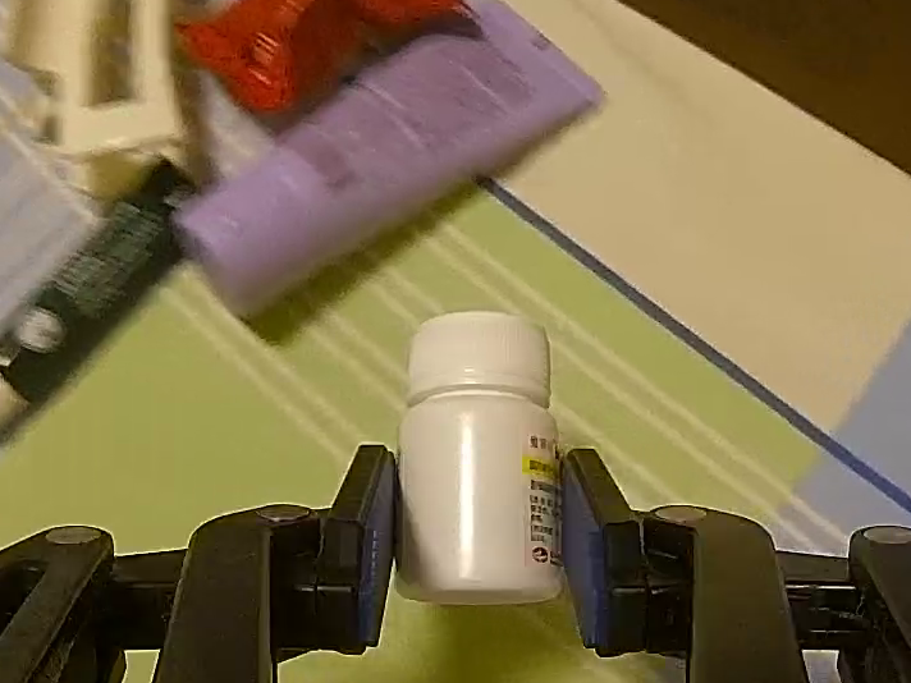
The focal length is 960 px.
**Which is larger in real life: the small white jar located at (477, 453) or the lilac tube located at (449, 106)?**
the lilac tube

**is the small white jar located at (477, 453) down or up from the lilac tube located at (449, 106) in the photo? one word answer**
down

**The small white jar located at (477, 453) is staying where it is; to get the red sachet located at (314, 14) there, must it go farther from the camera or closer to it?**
closer

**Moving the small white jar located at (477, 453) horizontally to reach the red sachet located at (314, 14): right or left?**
left

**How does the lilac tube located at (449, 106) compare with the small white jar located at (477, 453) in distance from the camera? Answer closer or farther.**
farther

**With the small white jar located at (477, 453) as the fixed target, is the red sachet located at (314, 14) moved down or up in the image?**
down

